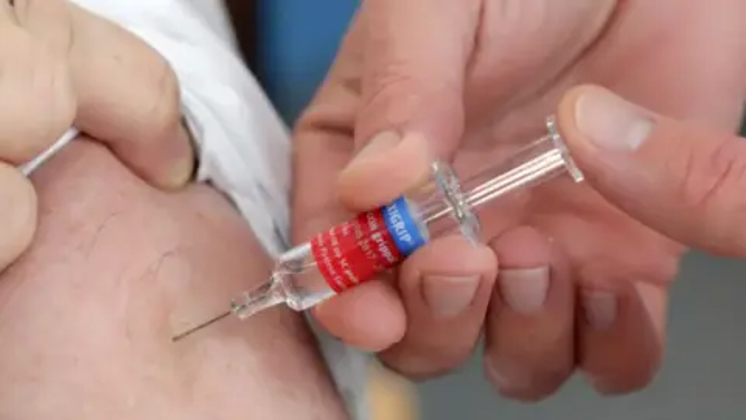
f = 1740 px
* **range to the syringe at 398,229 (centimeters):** 30.5
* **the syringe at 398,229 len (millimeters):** 78
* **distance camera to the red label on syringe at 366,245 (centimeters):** 30.5
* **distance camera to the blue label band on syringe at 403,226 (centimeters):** 30.5
